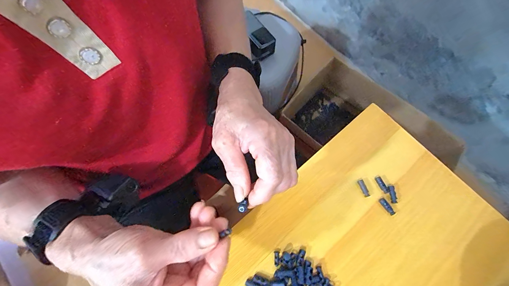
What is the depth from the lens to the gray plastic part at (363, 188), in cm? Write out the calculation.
Edge pixels: (359, 179), (368, 196)
Actual size across the view ≈ 2.7 cm
Apparent size = √((368 − 359)² + (196 − 179)²) = 19 px
Focal length ≈ 230 px
Distance from the camera = focal length × actual size ÷ apparent size = 230 × 2.7 ÷ 19 = 32.7 cm
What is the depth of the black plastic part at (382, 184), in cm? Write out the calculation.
Edge pixels: (376, 176), (387, 193)
Actual size across the view ≈ 2.7 cm
Apparent size = √((387 − 376)² + (193 − 176)²) = 20 px
Distance from the camera = focal length × actual size ÷ apparent size = 230 × 2.7 ÷ 20 = 31.1 cm
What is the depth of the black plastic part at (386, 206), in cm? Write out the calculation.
Edge pixels: (380, 198), (394, 214)
Actual size across the view ≈ 2.8 cm
Apparent size = √((394 − 380)² + (214 − 198)²) = 21 px
Distance from the camera = focal length × actual size ÷ apparent size = 230 × 2.8 ÷ 21 = 30.7 cm
